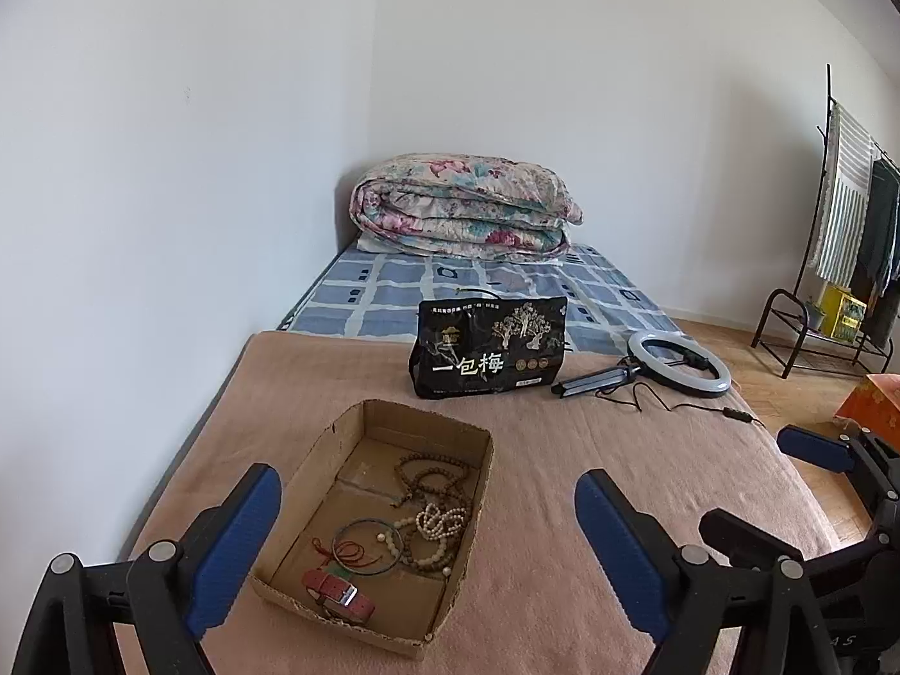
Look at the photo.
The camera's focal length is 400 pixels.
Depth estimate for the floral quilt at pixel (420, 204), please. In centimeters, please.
116 centimeters

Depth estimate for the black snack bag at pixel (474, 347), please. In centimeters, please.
57 centimeters

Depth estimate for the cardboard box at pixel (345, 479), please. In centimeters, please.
43 centimeters

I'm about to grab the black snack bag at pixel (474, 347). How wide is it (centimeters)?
15 centimeters

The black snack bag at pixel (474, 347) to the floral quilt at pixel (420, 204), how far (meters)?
0.76 meters

